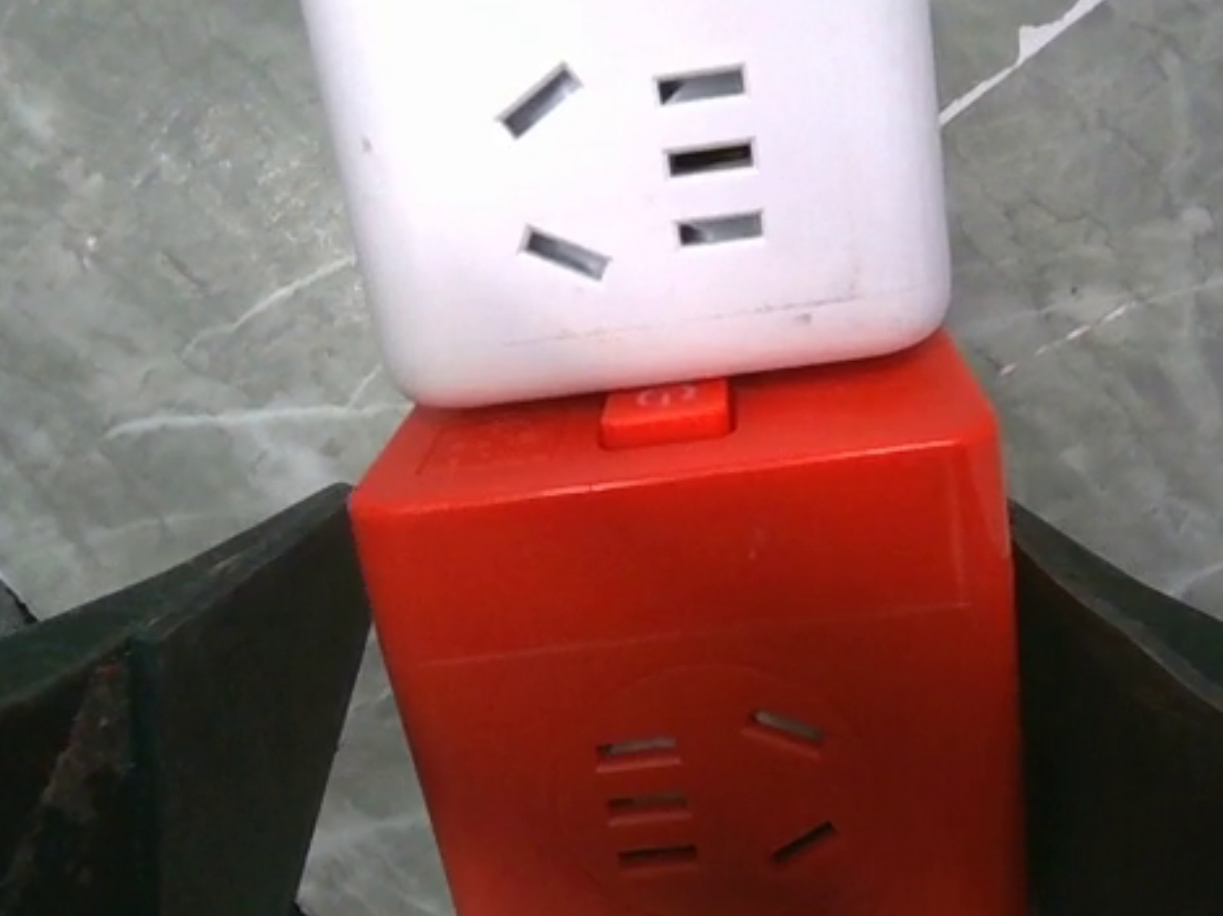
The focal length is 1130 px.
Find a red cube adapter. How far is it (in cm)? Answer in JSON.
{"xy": [689, 567], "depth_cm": 9.9}
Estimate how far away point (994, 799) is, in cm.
10.6
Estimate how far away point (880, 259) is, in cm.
10.2
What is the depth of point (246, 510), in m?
0.17
